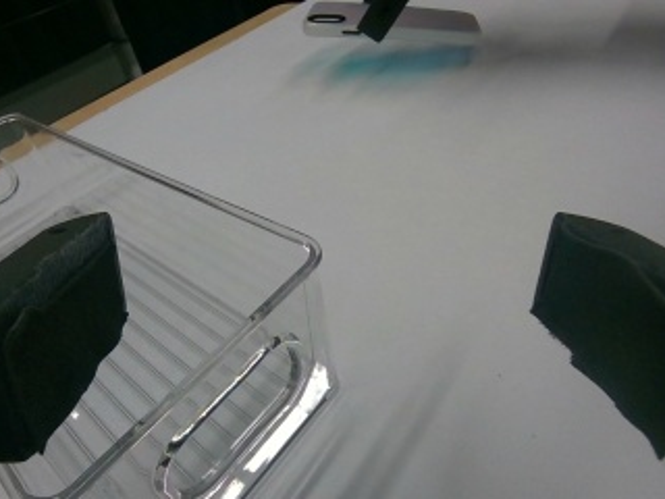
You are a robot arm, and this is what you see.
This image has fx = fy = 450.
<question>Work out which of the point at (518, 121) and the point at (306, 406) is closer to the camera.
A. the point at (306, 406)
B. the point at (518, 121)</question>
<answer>A.</answer>
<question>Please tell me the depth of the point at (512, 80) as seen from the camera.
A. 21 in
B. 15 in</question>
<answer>B.</answer>
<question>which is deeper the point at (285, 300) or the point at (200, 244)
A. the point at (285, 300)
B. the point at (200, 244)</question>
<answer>B.</answer>
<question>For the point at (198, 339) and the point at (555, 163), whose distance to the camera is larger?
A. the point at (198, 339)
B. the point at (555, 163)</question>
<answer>B.</answer>
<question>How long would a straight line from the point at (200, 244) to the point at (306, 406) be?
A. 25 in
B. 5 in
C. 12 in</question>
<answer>B.</answer>
